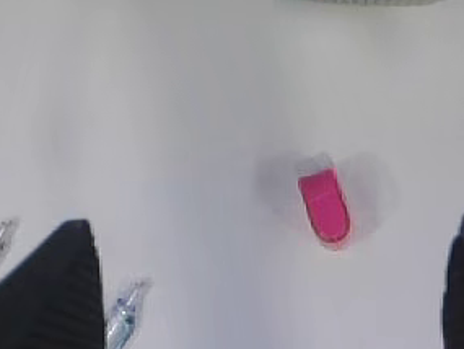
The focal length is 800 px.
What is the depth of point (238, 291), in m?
0.42
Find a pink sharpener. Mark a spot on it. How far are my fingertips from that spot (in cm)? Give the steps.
Where the fingertips would meet: at (267, 239), depth ≈ 12.1 cm
Pink sharpener: at (321, 188), depth ≈ 39.4 cm
Ahead = object depth − fingertip depth = 39.4 − 12.1 = 27.3 cm
Right of the fingertips ≈ 2.4 cm
Down from the fingertips ≈ 3.2 cm
Straight-line distance = √(ahead² + right² + down²) = √(27.3² + 2.4² + 3.2²) = 27.6 cm
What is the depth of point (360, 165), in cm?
42.3
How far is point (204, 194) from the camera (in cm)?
42.9
